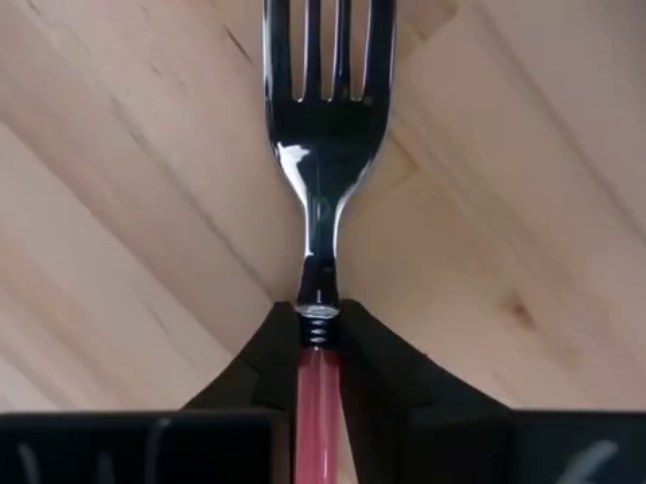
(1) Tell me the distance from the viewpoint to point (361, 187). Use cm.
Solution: roughly 10.0 centimeters
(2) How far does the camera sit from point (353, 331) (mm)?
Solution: roughly 89 millimeters
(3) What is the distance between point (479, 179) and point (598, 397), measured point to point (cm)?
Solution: roughly 6.5 centimeters
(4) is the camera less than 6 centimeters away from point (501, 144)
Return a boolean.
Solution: false
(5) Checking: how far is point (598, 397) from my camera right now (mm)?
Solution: roughly 115 millimeters
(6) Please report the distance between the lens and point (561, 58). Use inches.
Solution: roughly 3.6 inches
